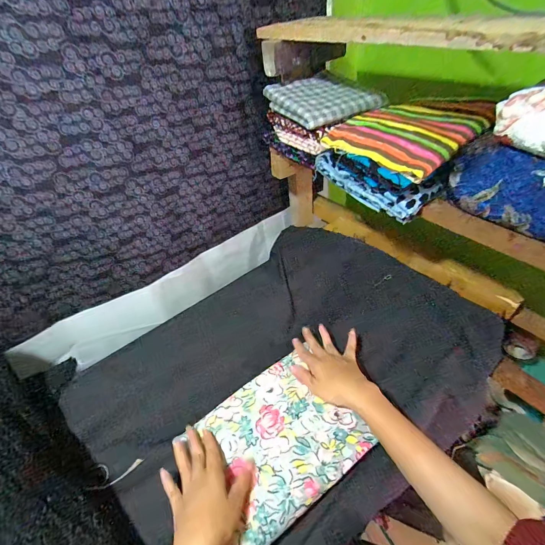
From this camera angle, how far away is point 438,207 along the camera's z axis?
466 millimetres

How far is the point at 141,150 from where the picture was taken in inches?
23.28

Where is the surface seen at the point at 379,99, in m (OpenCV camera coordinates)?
(0.207, -0.335, 0.578)

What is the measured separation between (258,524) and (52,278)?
1.970 feet

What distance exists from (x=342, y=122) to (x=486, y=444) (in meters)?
0.69

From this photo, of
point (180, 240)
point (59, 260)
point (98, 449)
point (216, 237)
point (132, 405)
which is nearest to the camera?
point (98, 449)

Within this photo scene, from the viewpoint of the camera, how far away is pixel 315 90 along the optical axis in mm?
606

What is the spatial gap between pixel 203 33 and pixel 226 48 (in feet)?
0.17

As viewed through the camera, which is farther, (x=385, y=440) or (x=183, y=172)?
(x=183, y=172)

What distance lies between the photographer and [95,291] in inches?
27.17

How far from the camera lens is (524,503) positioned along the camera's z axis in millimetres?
556

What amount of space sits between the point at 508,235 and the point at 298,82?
1.602ft

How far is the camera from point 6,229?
0.54 meters

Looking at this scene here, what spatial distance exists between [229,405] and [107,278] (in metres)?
0.43

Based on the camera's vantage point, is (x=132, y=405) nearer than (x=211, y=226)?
Yes

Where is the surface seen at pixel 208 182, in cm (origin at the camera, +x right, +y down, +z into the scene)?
(-15.5, -21.9, 72.6)

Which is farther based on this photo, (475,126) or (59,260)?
(59,260)

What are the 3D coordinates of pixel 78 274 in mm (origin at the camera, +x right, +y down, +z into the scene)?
(-425, 4, 652)

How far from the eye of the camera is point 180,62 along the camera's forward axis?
56.5 centimetres

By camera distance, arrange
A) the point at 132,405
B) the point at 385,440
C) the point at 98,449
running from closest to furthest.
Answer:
the point at 385,440 → the point at 98,449 → the point at 132,405

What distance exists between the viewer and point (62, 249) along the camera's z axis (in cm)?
60.5

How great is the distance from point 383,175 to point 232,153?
410 mm

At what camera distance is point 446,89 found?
687 mm
